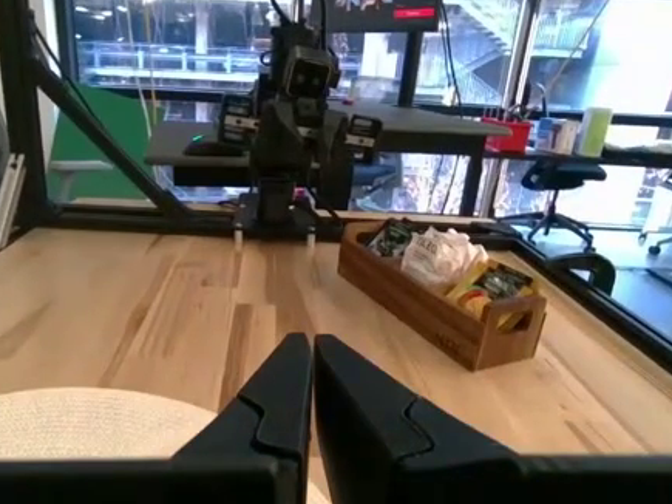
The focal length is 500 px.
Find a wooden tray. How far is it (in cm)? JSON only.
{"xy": [482, 345], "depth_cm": 43.2}
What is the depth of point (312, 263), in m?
0.664
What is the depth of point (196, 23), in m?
3.225
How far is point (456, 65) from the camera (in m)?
3.356
